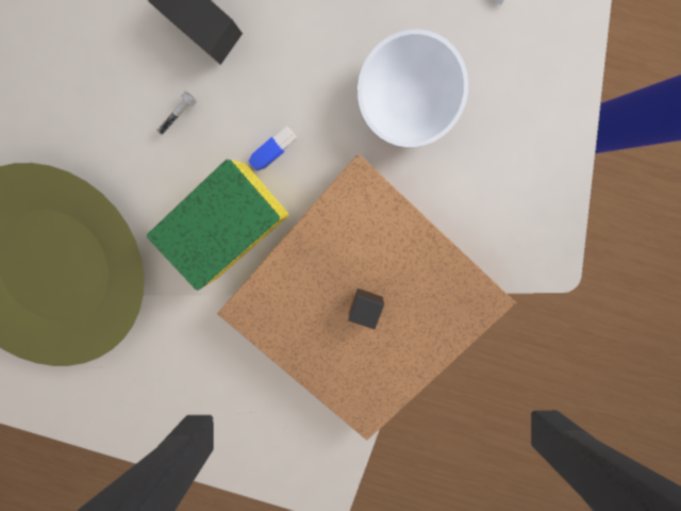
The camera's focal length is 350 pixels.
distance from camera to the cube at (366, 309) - 10.3 inches.
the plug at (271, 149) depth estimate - 11.1 inches.
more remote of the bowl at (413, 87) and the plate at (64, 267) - The plate.
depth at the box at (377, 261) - 10.9 inches.
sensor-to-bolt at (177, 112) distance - 11.2 inches.
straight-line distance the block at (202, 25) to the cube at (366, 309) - 9.6 inches.
